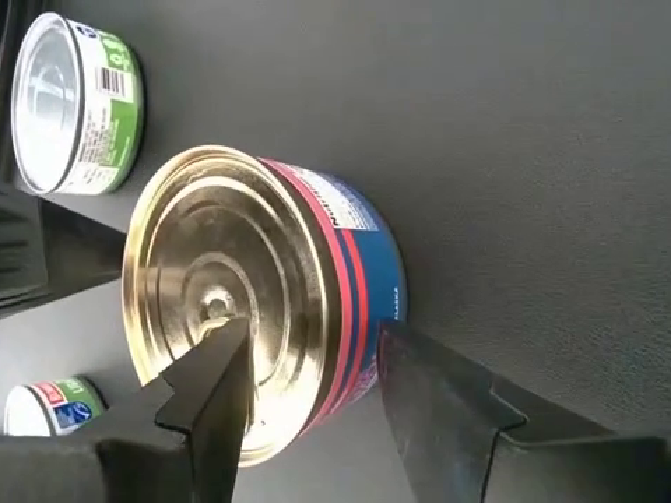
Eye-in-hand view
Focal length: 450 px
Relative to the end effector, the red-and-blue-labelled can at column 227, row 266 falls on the left.
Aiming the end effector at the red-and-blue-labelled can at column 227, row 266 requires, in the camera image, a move up.
